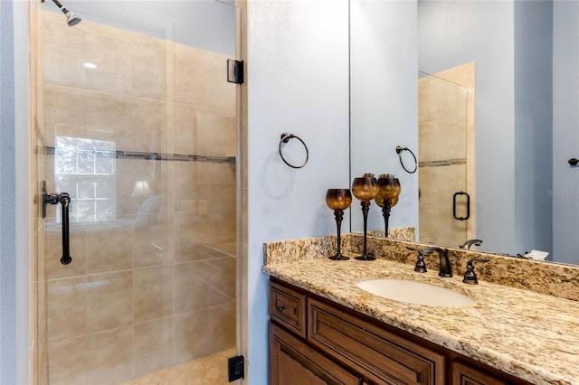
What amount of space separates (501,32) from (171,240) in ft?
6.64

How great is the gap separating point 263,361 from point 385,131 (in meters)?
1.27

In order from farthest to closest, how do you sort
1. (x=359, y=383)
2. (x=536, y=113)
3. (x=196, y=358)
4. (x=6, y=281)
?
(x=196, y=358) > (x=536, y=113) > (x=359, y=383) > (x=6, y=281)

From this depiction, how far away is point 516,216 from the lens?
3.69ft

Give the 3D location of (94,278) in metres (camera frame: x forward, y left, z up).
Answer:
(1.84, 1.15, -0.51)

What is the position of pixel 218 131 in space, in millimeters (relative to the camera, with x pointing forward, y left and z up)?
(1990, 452, 389)

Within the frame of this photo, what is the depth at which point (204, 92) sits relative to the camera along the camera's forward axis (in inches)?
77.6

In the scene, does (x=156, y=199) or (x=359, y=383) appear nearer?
(x=359, y=383)

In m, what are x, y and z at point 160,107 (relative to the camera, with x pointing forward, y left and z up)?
(1.96, 0.81, 0.54)

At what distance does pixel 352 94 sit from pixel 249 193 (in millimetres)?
805

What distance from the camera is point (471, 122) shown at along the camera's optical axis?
1.26m

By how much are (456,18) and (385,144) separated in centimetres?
62

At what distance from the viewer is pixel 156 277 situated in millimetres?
2012

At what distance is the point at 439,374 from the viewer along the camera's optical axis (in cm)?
72

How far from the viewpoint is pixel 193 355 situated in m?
2.06

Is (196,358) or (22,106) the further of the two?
(196,358)

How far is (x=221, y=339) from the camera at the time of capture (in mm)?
1938

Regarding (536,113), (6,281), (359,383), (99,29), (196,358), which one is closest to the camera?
(6,281)

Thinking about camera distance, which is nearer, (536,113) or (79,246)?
(536,113)

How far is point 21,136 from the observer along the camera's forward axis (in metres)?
0.76

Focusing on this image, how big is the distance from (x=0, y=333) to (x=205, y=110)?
1.57 metres

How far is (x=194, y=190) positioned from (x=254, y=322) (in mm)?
1052

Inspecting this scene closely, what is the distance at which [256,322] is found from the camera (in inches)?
53.0
